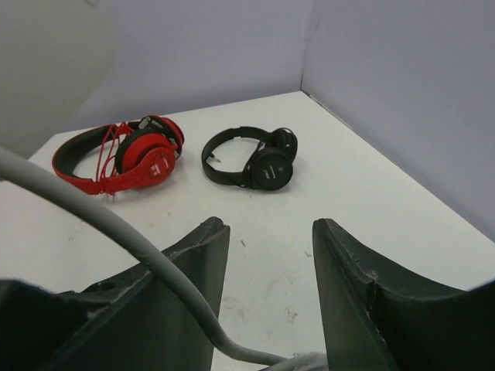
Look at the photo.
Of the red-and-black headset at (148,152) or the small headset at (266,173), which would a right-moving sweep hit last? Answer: The small headset
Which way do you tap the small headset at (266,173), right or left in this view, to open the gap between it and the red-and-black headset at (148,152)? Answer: Right
